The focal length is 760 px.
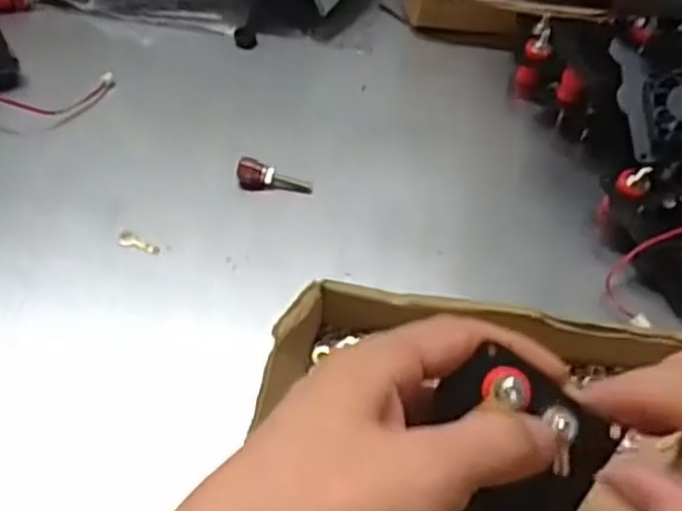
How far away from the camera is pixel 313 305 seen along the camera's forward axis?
0.335 m

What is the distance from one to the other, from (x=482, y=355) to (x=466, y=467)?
2.39 inches

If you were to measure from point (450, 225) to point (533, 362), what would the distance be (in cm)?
15.6

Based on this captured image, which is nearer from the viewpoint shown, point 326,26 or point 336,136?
point 336,136

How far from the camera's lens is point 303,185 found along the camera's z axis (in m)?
0.427

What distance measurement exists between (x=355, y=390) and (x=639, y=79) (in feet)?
0.908

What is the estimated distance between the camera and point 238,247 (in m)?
0.401

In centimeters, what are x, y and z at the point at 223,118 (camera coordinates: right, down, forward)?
(-7.3, -8.5, 46.7)

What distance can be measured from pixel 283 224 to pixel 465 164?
114 millimetres

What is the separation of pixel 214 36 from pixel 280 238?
19.5cm

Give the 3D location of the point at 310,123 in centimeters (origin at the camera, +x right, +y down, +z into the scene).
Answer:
(-1.9, -8.2, 46.9)

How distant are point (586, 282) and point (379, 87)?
0.605 ft

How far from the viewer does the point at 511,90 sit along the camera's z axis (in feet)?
1.610

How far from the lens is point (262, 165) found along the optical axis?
424 millimetres

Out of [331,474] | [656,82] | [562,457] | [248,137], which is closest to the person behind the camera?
[331,474]

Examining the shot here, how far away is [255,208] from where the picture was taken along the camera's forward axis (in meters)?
0.417

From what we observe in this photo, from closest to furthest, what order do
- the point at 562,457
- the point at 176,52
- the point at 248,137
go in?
the point at 562,457
the point at 248,137
the point at 176,52

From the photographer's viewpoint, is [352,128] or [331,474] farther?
[352,128]

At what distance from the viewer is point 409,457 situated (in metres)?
0.203

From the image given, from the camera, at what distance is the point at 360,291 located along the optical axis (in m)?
0.342

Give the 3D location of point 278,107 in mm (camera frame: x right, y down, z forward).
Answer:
(-40, -94, 480)

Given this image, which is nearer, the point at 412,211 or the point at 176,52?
the point at 412,211

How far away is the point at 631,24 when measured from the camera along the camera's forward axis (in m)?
0.423
